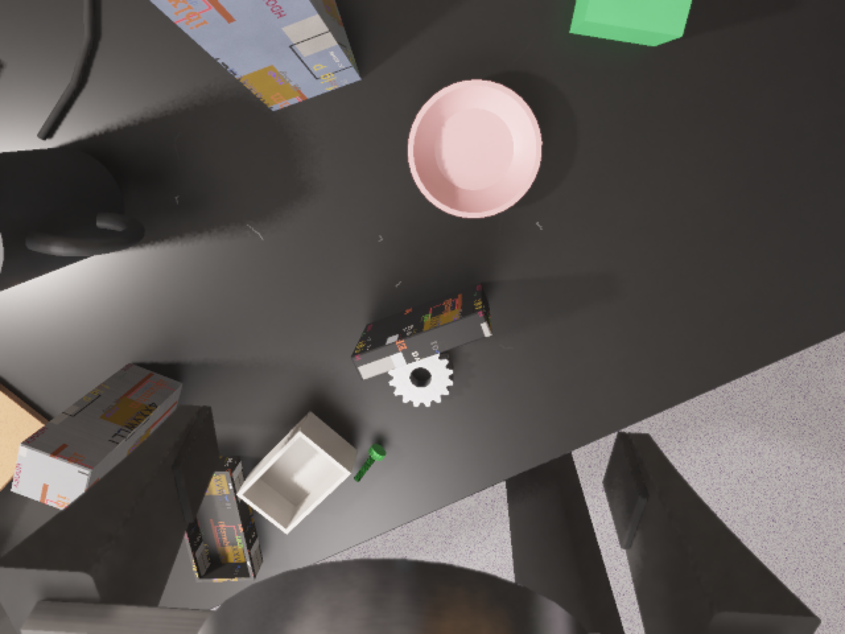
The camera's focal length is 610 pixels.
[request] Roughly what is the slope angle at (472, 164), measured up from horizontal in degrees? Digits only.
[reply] 0
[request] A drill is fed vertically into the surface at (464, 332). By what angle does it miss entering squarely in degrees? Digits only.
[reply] 0
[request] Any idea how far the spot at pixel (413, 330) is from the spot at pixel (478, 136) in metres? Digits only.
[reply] 0.12
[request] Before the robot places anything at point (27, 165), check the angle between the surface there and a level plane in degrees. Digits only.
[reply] 90
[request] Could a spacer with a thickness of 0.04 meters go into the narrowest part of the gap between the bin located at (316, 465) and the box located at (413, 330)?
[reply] yep
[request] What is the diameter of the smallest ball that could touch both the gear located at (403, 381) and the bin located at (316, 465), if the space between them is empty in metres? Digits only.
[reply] 0.06
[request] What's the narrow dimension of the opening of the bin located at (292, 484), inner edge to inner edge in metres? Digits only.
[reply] 0.04
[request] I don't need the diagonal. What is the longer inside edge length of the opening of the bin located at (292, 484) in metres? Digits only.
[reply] 0.06
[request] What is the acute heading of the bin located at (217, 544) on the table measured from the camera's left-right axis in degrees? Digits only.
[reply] 84
